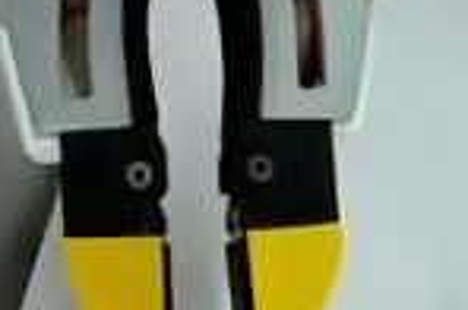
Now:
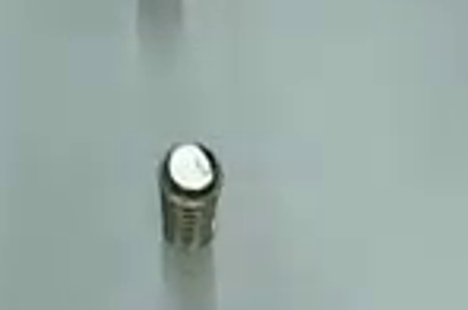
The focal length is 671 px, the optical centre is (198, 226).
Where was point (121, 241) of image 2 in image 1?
out of view
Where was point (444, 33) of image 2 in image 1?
out of view
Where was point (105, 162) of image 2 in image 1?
out of view
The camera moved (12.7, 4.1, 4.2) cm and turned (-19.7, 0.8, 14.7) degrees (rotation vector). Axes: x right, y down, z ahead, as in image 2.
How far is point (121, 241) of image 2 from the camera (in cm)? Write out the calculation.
In image 1: out of view, so can't triangulate
Depth ≈ 21.0 cm
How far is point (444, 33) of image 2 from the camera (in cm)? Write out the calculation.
In image 1: out of view, so can't triangulate
Depth ≈ 23.6 cm
